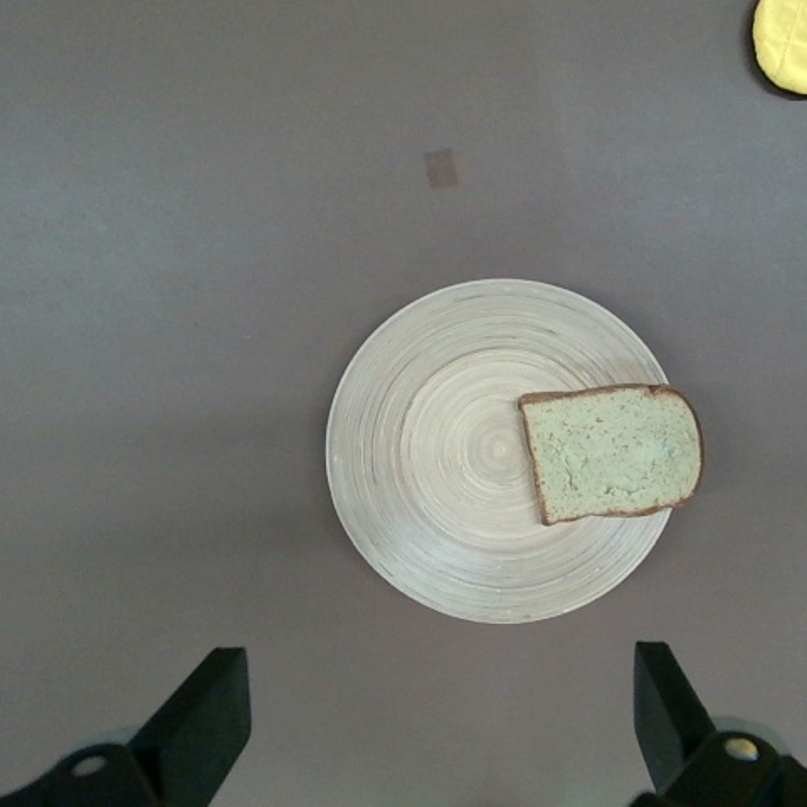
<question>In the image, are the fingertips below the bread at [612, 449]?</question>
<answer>Yes.</answer>
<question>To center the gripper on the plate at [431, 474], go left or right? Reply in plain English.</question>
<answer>Going by the photo, left.</answer>
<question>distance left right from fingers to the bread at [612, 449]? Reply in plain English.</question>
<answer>Something like 115 mm to the right.</answer>
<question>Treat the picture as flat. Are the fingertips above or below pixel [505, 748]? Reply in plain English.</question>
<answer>In the picture, the fingertips are above pixel [505, 748].</answer>
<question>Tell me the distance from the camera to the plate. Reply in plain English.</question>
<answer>The camera is 583 mm from the plate.</answer>
